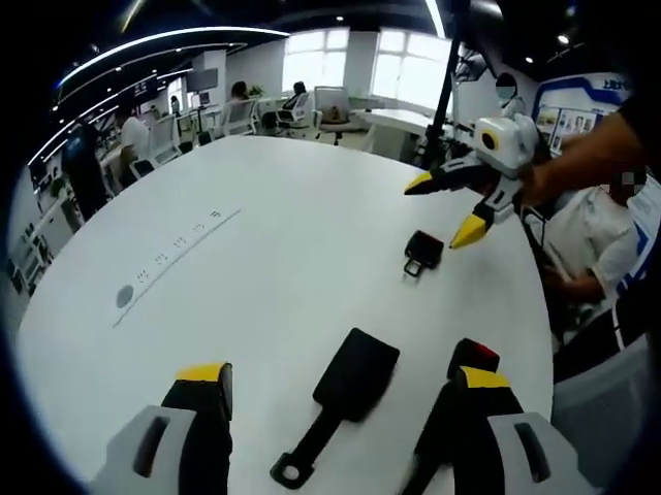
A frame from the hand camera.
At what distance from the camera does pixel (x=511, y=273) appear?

Approximately 31.0cm.

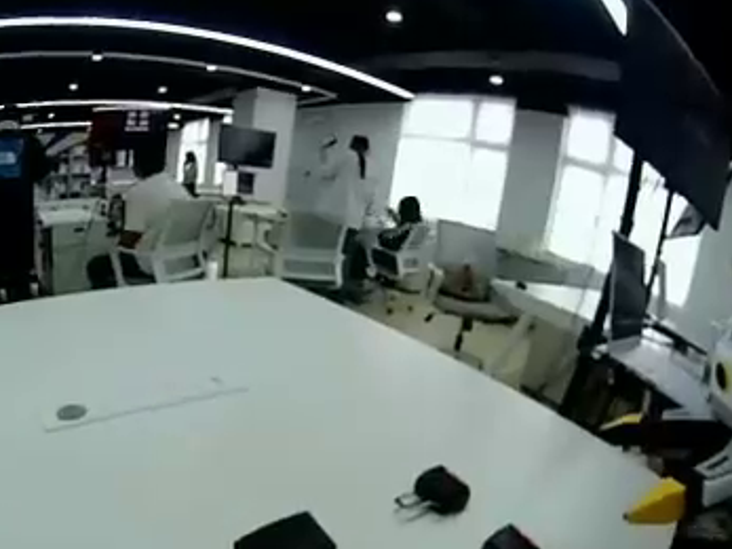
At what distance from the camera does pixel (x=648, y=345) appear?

Approximately 98.8cm.

